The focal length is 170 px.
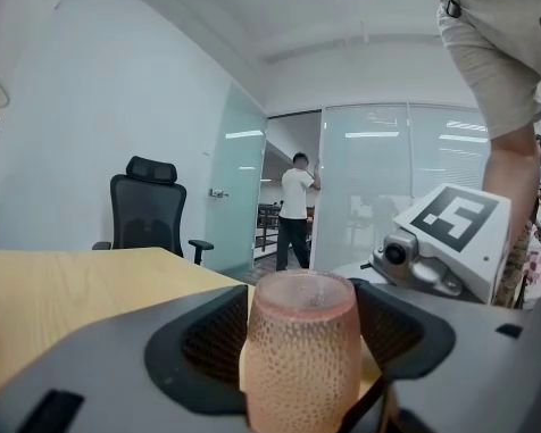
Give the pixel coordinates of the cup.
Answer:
[304,367]

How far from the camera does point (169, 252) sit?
46.2 cm

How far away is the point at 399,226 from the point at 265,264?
2765 millimetres

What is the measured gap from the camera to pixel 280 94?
224.5 cm

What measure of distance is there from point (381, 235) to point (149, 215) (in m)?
2.105

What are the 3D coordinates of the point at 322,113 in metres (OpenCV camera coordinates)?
(0.642, -1.357, 1.941)

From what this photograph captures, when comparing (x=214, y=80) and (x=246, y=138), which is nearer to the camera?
(x=214, y=80)

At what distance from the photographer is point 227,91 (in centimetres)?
173.5

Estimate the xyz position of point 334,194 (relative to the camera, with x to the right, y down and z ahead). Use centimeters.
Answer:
(74.7, -25.1, 189.9)

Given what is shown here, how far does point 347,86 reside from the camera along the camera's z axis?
5.785 feet

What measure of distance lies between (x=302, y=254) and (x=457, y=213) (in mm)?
2148

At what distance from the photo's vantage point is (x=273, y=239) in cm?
363.5

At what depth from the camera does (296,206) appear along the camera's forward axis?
2069mm

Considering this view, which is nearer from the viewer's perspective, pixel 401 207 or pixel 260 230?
pixel 401 207

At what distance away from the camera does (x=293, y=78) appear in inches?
83.75

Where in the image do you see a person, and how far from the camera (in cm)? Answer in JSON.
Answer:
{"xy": [297, 203], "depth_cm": 206.7}

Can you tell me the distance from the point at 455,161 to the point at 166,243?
9.261 ft

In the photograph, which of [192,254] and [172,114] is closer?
[172,114]

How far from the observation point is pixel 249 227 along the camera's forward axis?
7.726 feet
